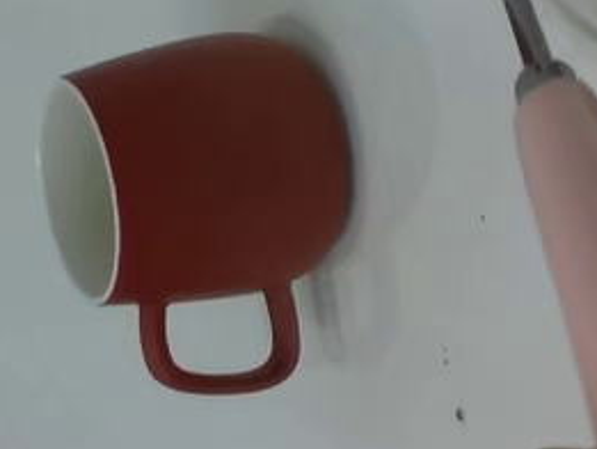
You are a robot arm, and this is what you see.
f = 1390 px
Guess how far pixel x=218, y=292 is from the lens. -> Approx. 474 mm
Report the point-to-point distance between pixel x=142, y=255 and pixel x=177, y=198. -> Approx. 21 mm
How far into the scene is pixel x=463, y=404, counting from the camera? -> Approx. 441 mm
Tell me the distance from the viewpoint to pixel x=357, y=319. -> Approx. 488 mm
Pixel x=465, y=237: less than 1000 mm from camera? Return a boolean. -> True
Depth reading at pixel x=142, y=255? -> Approx. 438 mm
